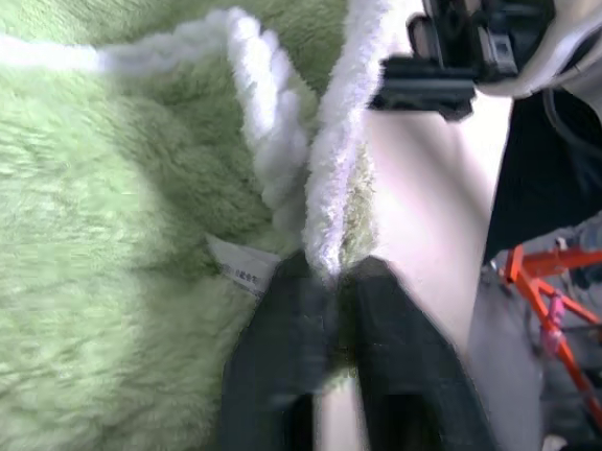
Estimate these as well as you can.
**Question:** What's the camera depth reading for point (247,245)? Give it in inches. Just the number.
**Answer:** 4.0

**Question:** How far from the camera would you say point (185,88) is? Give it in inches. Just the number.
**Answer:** 4.3

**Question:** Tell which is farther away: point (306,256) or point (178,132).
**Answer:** point (178,132)

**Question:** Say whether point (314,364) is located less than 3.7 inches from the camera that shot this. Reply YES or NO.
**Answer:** YES

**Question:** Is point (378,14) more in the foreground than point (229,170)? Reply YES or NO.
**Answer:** YES

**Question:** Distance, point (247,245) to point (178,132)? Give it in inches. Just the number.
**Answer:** 1.4

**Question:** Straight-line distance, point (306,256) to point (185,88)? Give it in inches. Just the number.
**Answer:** 2.4

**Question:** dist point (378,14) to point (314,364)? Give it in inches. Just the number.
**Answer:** 2.5

